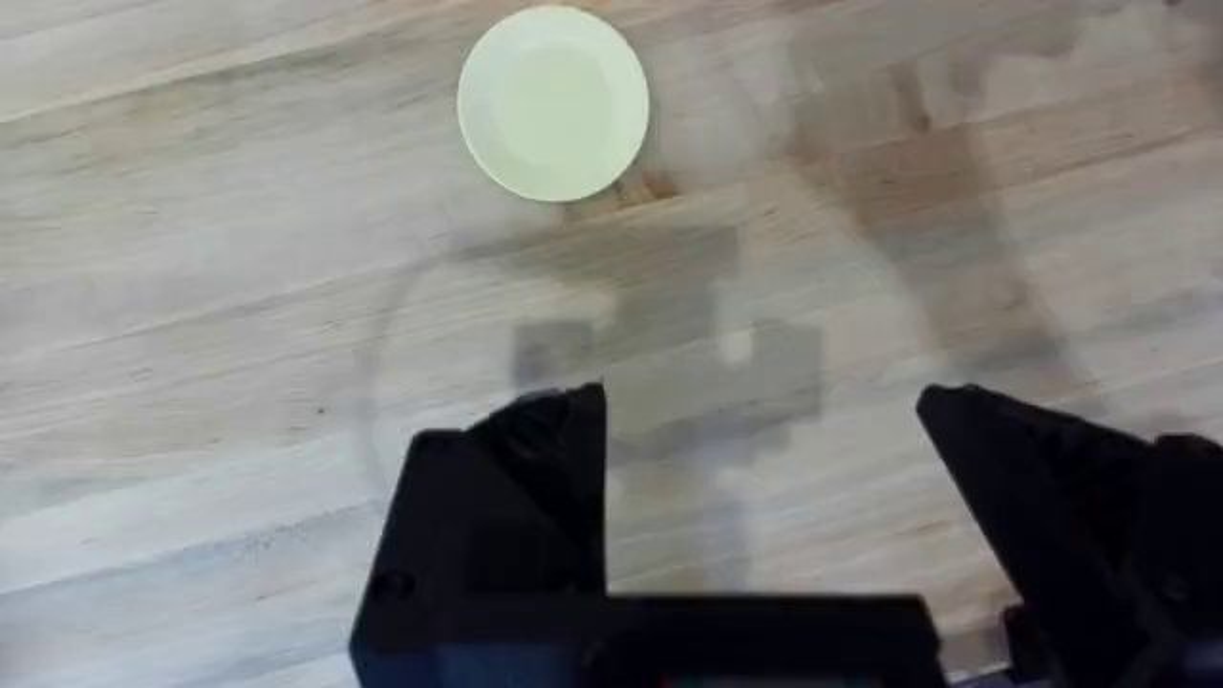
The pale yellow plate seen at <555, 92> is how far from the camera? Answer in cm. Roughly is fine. The camera is 42 cm from the pale yellow plate seen at <555, 92>.
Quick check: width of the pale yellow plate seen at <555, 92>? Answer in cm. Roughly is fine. Looks like 11 cm.
